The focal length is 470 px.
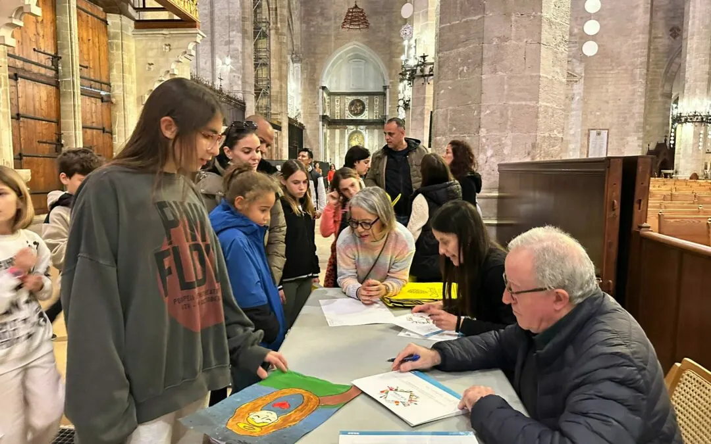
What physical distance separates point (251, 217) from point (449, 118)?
347cm

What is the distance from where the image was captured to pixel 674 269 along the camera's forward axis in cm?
258

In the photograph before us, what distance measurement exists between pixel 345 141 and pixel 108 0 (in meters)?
21.6

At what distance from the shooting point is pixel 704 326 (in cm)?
234

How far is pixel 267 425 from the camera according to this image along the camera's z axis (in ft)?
4.10

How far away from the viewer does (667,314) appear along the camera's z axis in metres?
2.63

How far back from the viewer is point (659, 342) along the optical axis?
8.96 ft

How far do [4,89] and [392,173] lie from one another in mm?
3806

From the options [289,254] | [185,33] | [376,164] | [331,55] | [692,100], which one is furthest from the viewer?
[331,55]

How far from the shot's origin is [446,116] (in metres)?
5.09

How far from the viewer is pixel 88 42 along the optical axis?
22.9 feet

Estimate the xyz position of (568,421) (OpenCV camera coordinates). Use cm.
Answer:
(50, 47, 110)

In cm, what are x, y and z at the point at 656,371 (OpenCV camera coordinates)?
(73, 37, 115)

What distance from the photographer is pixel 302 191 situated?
3076mm

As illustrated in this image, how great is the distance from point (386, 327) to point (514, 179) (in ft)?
9.60

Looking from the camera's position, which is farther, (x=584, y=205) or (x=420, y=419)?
(x=584, y=205)

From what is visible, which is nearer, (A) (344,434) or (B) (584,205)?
(A) (344,434)

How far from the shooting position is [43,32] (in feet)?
20.0

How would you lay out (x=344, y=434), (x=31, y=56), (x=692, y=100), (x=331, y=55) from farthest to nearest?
(x=331, y=55) → (x=692, y=100) → (x=31, y=56) → (x=344, y=434)

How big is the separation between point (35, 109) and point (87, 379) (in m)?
6.21

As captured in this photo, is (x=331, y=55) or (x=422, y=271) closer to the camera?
(x=422, y=271)

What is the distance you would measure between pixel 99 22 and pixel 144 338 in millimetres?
7609

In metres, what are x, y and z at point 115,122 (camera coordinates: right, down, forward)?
(-3.90, -1.62, 7.66)
